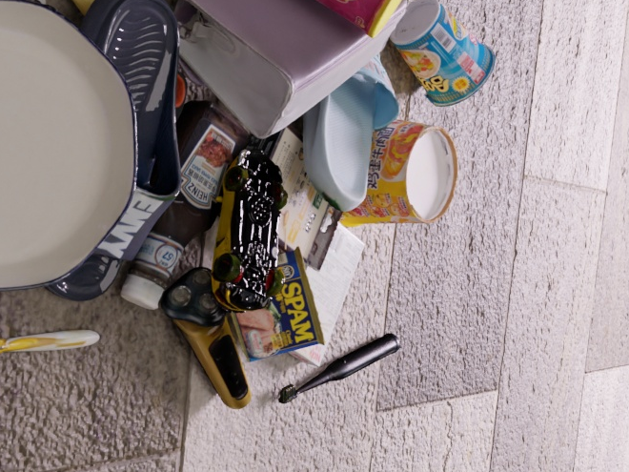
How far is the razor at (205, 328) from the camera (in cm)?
85.2
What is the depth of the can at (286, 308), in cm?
88.1
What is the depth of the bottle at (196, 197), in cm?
81.0
